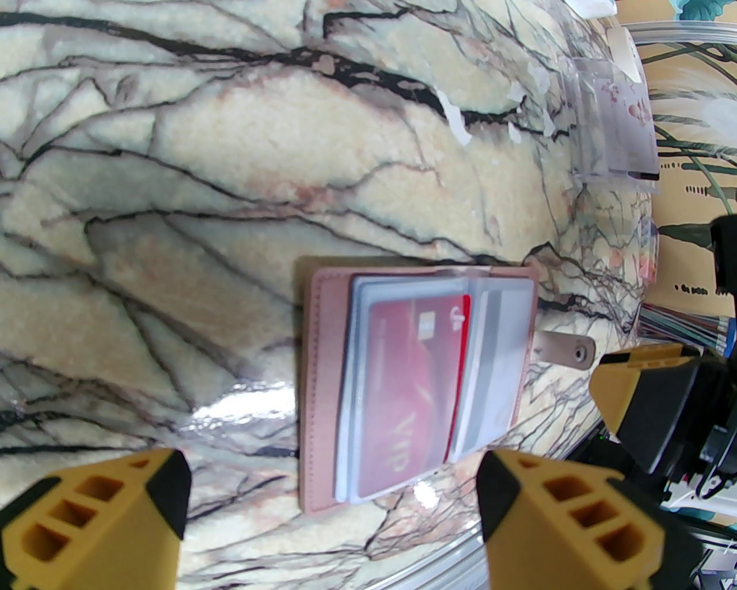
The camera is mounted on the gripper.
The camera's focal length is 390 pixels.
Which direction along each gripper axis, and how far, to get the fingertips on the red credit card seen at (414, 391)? 4.0 cm right / 2.4 cm down / 5.0 cm forward
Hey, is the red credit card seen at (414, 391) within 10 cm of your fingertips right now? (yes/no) Yes
